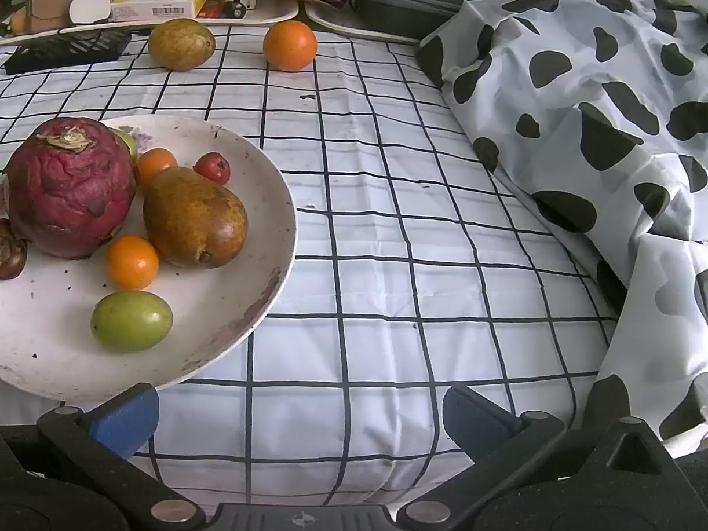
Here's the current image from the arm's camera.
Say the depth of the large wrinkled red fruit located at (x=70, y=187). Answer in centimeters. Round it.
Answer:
19 cm
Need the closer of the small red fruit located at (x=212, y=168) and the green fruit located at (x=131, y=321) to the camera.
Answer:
the green fruit
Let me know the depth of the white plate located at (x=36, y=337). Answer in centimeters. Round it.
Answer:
20 cm
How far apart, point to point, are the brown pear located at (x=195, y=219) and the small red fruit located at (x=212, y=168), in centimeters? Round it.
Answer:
6 cm
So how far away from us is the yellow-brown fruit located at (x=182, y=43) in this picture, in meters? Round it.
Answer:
0.34 m
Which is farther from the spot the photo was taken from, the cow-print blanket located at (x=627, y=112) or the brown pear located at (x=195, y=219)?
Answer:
the cow-print blanket
